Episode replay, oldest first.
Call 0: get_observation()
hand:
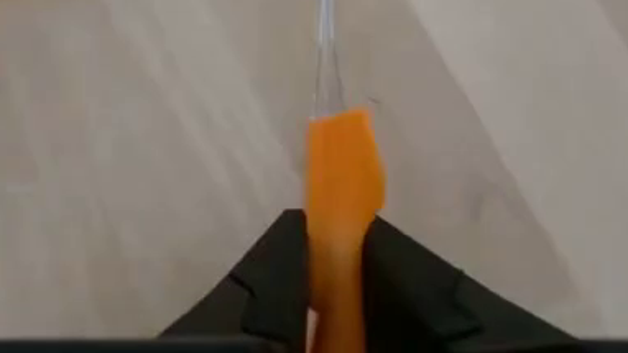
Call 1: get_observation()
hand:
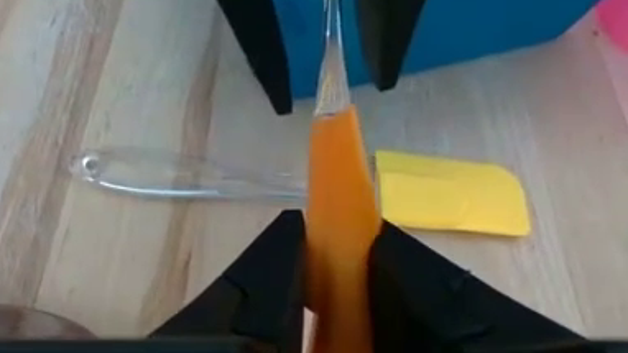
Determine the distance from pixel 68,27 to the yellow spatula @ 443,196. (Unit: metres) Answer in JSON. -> {"result_m": 0.172}
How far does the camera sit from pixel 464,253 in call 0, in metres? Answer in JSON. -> {"result_m": 0.129}
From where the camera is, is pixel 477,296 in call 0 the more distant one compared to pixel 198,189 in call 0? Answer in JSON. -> {"result": false}
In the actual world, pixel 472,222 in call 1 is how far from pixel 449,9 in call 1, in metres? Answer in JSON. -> {"result_m": 0.081}
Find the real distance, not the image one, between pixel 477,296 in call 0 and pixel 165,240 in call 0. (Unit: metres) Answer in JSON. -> {"result_m": 0.078}
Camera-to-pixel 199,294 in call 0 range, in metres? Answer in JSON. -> {"result_m": 0.125}
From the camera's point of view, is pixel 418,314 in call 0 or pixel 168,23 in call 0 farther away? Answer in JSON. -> {"result": "pixel 168,23 in call 0"}
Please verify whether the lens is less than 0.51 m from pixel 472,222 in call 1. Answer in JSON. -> {"result": true}
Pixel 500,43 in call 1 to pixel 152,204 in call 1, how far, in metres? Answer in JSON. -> {"result_m": 0.169}
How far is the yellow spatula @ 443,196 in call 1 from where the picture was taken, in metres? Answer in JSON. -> {"result_m": 0.208}
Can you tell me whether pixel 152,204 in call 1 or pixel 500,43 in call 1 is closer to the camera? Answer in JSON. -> {"result": "pixel 152,204 in call 1"}
